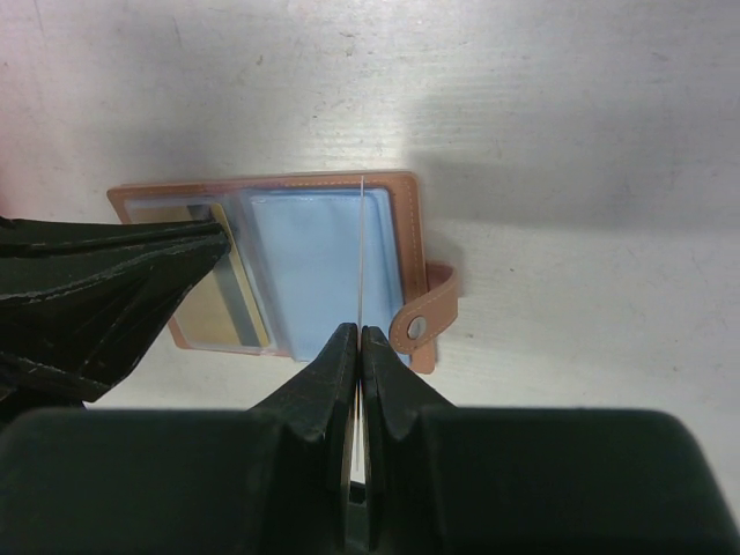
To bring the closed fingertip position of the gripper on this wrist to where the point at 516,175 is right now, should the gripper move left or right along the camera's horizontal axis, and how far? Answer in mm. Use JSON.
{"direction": "right", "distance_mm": 58}

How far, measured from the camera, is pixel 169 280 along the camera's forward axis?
0.193 m

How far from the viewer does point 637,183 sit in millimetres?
157

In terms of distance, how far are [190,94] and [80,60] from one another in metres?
0.055

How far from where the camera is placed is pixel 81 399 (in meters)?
0.179

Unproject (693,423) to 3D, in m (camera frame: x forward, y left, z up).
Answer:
(0.204, -0.148, -0.067)

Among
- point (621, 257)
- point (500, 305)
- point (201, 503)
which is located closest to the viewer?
point (201, 503)

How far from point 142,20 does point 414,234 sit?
13.8 centimetres

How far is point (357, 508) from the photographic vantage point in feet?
1.082

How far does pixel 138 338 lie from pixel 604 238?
193mm

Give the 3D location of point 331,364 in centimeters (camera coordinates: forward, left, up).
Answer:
(10.4, 0.8, -2.0)

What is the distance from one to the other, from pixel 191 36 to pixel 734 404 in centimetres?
27.1

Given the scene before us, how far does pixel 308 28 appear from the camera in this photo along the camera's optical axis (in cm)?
16.2

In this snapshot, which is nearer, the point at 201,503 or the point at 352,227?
the point at 201,503

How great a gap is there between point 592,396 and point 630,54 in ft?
0.484

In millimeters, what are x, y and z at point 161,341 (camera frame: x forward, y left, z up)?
(293, 133, -42)

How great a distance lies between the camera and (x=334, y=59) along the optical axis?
0.541 ft

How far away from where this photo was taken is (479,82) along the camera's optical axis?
6.09 inches

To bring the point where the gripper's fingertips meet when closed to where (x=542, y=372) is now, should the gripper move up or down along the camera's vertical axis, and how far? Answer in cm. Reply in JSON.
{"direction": "down", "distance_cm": 2.7}

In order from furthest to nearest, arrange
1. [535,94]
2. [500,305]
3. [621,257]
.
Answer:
[500,305] > [621,257] > [535,94]

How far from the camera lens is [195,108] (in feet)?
0.632

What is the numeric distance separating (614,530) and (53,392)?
19.1 centimetres

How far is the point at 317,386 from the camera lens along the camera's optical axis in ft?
0.295

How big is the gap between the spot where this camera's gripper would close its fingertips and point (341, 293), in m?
0.066

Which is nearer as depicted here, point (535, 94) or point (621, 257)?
point (535, 94)

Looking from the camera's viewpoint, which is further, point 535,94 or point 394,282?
point 394,282

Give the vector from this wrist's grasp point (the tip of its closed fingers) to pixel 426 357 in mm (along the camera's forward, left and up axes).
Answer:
(74, -32, -21)
